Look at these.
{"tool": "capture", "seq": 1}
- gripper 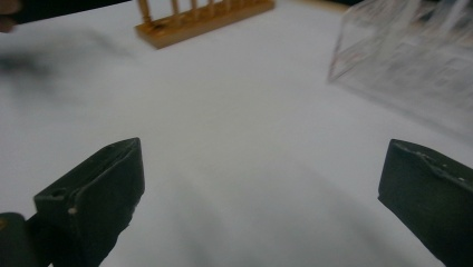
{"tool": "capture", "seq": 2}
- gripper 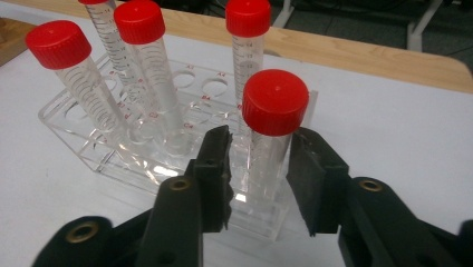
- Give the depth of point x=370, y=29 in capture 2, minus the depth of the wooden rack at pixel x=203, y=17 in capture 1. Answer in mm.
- 1057 mm
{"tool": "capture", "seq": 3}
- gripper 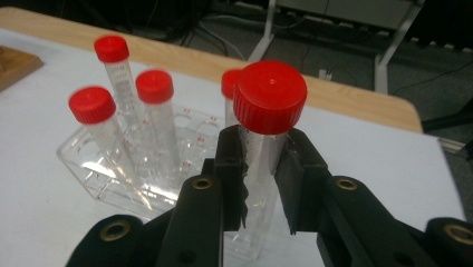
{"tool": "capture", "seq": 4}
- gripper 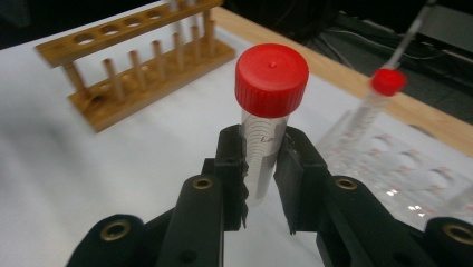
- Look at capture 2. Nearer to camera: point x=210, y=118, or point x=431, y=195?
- point x=210, y=118
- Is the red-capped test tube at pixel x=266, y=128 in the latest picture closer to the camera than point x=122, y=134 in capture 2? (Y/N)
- Y
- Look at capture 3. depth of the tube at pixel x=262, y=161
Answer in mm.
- approximately 83 mm
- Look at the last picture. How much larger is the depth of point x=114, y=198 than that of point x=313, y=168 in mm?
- approximately 164 mm
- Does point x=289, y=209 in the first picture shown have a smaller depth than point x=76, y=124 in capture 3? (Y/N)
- Y
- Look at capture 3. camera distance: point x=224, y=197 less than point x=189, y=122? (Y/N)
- Y
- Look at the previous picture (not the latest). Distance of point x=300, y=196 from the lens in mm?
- approximately 76 mm
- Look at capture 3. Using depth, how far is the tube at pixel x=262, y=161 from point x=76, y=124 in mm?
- approximately 278 mm
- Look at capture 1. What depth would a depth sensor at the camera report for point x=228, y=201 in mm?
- approximately 164 mm
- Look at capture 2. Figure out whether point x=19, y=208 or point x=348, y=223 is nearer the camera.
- point x=348, y=223
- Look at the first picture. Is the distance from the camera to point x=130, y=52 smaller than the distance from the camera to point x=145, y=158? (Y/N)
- N
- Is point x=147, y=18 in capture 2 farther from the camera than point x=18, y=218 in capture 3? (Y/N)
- N
